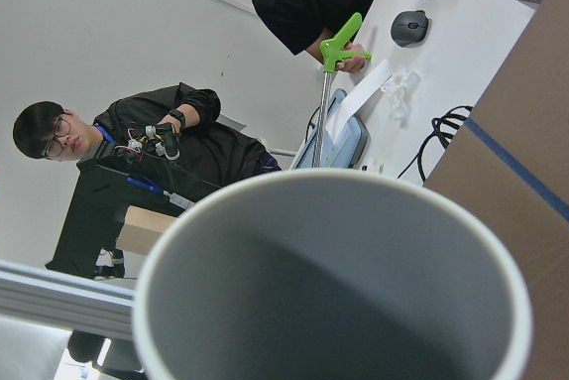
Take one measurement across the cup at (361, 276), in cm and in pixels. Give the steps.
Actual span: about 8.3 cm
Edges: (140, 276), (520, 276)
Span in the image = 520 - 140 = 380 px
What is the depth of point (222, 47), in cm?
234.6
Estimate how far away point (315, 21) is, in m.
1.307
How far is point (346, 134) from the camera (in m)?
0.981
